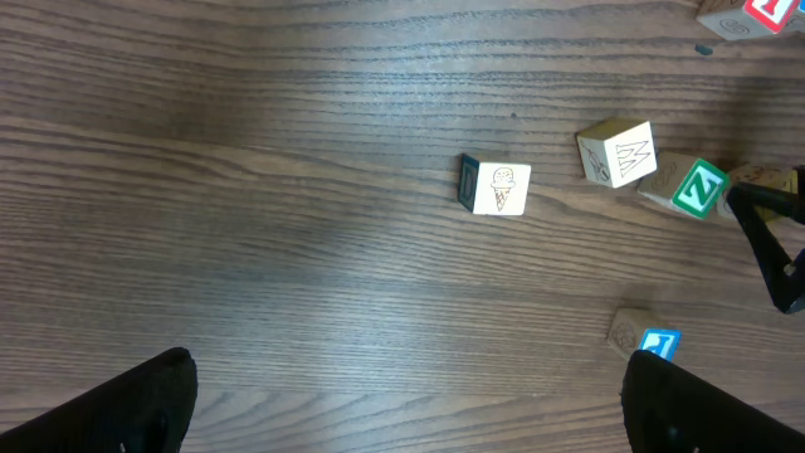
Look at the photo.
When passing the teal-sided cube near [686, 184] over to the ice-cream drawing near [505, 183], does the object travel rightward in the photo?
Answer: no
Shove the teal-sided cube near [686, 184] toward the ice-cream drawing: does it go right or left in this picture?
Answer: left
Suppose the image is cut in two down the middle and only the left piece is saved. Is the whitish block near [616, 144] in the saved piece?
Answer: no
